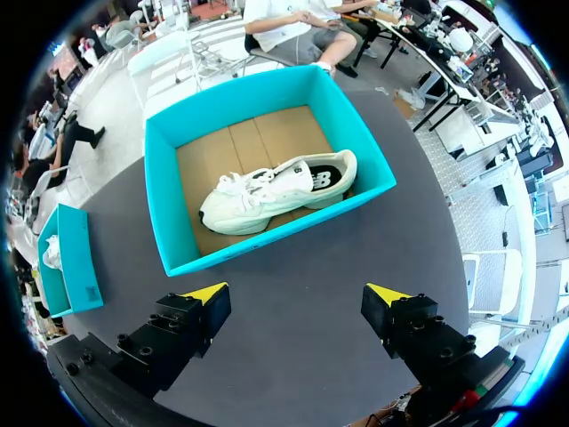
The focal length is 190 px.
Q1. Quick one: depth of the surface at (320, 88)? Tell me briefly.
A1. 13.1 inches or so.

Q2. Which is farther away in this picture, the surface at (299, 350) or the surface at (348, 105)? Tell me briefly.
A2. the surface at (299, 350)

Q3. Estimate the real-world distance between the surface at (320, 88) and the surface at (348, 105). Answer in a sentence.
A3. They're about 4.0 inches apart.

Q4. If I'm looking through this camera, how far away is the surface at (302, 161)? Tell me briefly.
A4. About 11.3 inches.

